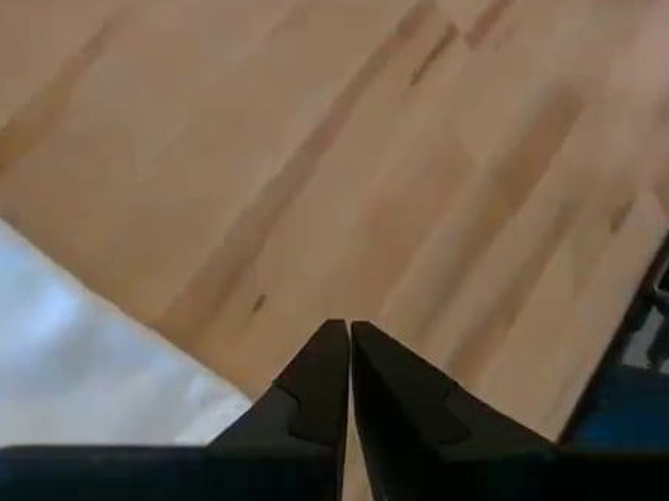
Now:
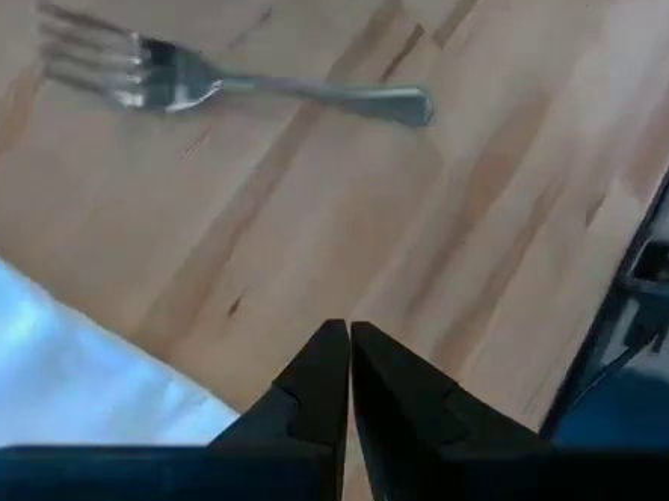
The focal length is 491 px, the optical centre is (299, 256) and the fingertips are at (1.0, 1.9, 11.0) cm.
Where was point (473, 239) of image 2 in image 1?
[495, 244]
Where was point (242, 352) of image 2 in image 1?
[265, 347]
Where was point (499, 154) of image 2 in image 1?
[526, 158]
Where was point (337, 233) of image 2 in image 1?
[362, 231]
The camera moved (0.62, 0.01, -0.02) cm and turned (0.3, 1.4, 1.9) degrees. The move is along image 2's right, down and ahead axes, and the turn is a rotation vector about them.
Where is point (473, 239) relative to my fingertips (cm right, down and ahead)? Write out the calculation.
Same point in image 1: (495, 244)
Lens distortion: small
Corrected for the turn = (495, 244) rotated by (-0.3, -1.4, -1.9) degrees = (481, 240)
Parallax in x = 481 - 473 = 8 px, too small to triangulate
Estimated depth ≈ 29.7 cm
Right of the camera = (x - centre x) * depth / focal length = (473 - 299) * 29.7 / 491 = 10.5 cm
Down from the camera = (y - centre y) * depth / focal length = (239 - 256) * 29.7 / 491 = -1.0 cm
Offset = (right, down, depth) - fingertips = (10.5, -1.0, 29.7) - (1.0, 1.9, 11.0) = (9.5, -2.9, 18.7) cm
Between the fingers? no
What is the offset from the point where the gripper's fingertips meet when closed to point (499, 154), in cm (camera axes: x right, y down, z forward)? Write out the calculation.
Same point in image 1: (526, 158)
Lens distortion: small
Corrected for the turn = (526, 158) rotated by (-0.3, -1.4, -1.9) degrees = (508, 155)
Parallax in x = 508 - 499 = 9 px, too small to triangulate
Estimated depth ≈ 29.9 cm
Right of the camera = (x - centre x) * depth / focal length = (499 - 299) * 29.9 / 491 = 12.2 cm
Down from the camera = (y - centre y) * depth / focal length = (154 - 256) * 29.9 / 491 = -6.2 cm
Offset = (right, down, depth) - fingertips = (12.2, -6.2, 29.9) - (1.0, 1.9, 11.0) = (11.2, -8.1, 18.9) cm
Between the fingers? no
